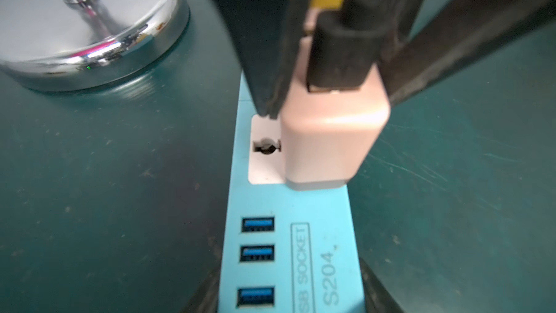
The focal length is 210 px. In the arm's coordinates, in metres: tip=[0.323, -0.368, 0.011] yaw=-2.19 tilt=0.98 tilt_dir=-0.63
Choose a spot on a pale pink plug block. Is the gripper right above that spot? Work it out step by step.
Pale pink plug block: pixel (330, 144)
Where the gripper would land: (293, 269)
Gap right in the picture: about 0.010 m
Gap up in the picture: about 0.027 m
Picture right, in the arm's axes = (cos(yaw), sin(yaw)) = (cos(-2.19), sin(-2.19)) = (-0.580, -0.814)
Picture up, in the arm's axes = (-sin(yaw), cos(yaw)) = (0.814, -0.580)
Move = gap right * picture right + gap up * picture up = 0.010 * (-0.580, -0.814) + 0.027 * (0.814, -0.580) = (0.016, -0.024) m
Goal = tip + move = (0.323, -0.368) + (0.016, -0.024) = (0.339, -0.392) m
Distance to move = sqrt(0.016^2 + (-0.024)^2) = 0.029 m
Lined up (within 0.02 m)? 0.029 >= 0.02, so no
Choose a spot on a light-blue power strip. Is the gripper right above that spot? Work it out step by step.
Light-blue power strip: pixel (322, 234)
Where the gripper would land: (293, 269)
Gap right in the picture: about 0.011 m
Gap up in the picture: about 0.009 m
Picture right, in the arm's axes = (cos(yaw), sin(yaw)) = (cos(-2.19), sin(-2.19)) = (-0.580, -0.814)
Picture up, in the arm's axes = (-sin(yaw), cos(yaw)) = (0.814, -0.580)
Move = gap right * picture right + gap up * picture up = 0.011 * (-0.580, -0.814) + 0.009 * (0.814, -0.580) = (0.001, -0.014) m
Goal = tip + move = (0.323, -0.368) + (0.001, -0.014) = (0.324, -0.382) m
Distance to move = sqrt(0.001^2 + (-0.014)^2) = 0.014 m
Lined up (within 0.02 m)? 0.014 < 0.02, so yes
